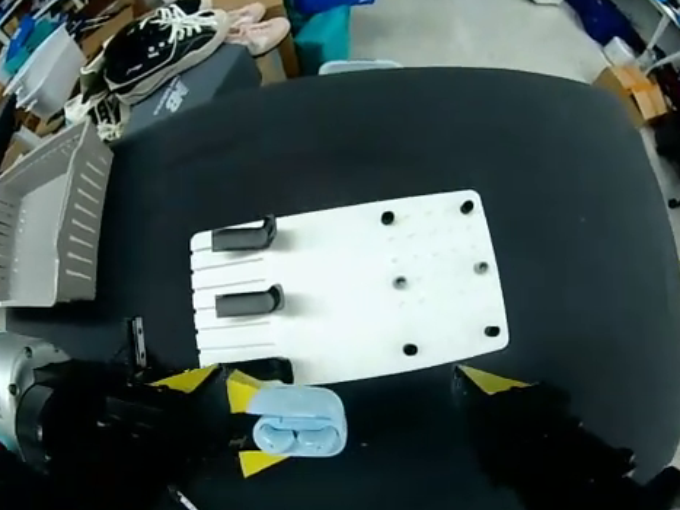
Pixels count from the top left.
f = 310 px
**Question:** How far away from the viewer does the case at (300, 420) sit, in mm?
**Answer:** about 138 millimetres

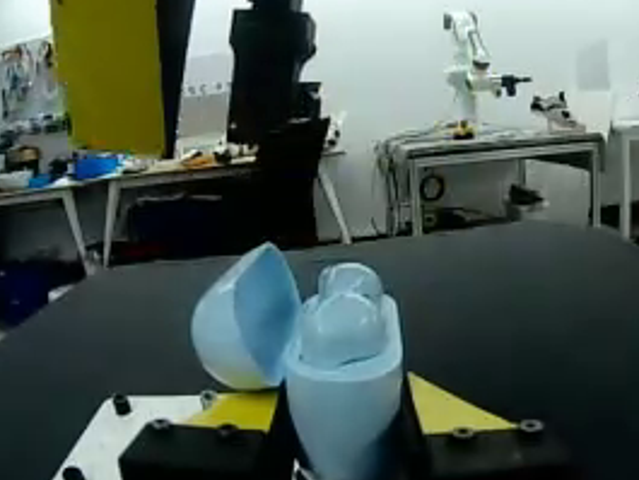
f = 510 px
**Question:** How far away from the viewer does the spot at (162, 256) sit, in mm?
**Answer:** about 2529 millimetres

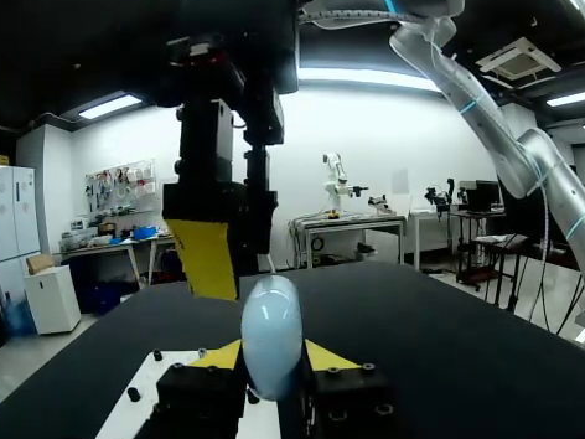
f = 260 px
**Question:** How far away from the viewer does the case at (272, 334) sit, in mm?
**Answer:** about 86 millimetres

